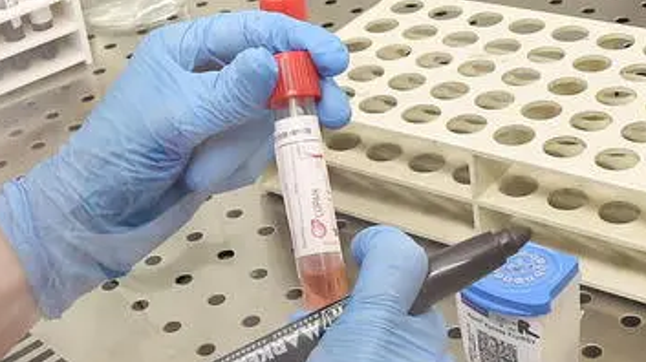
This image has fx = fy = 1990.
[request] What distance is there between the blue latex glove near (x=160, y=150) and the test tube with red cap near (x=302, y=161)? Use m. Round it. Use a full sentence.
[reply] The distance from the blue latex glove near (x=160, y=150) to the test tube with red cap near (x=302, y=161) is 0.10 metres.
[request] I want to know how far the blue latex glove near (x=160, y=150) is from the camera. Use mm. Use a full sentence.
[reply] The depth of the blue latex glove near (x=160, y=150) is 751 millimetres.
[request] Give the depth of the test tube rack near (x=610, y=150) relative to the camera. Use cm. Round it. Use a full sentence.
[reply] The estimated depth of the test tube rack near (x=610, y=150) from the camera is 76 centimetres.
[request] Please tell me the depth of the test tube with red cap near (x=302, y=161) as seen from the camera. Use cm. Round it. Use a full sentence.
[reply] From the viewpoint of this photo, the test tube with red cap near (x=302, y=161) is 67 centimetres away.
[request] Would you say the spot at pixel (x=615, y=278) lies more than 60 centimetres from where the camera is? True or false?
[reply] true
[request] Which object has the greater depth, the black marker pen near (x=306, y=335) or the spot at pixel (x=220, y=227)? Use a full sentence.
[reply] Between the black marker pen near (x=306, y=335) and the spot at pixel (x=220, y=227), the more distant from the lens is the spot at pixel (x=220, y=227).
